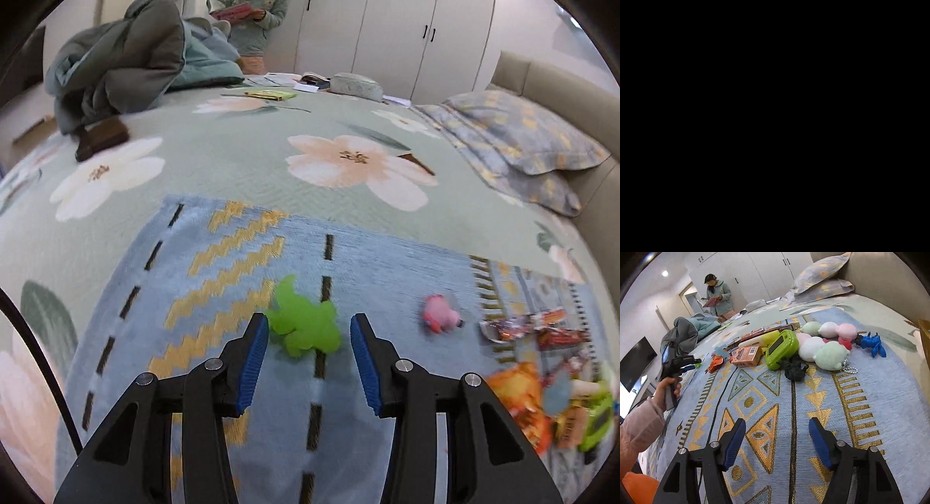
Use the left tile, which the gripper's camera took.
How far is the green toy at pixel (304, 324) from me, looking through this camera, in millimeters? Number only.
122
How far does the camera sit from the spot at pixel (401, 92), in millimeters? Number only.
1336
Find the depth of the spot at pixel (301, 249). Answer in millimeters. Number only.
169
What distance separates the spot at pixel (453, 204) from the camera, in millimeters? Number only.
257
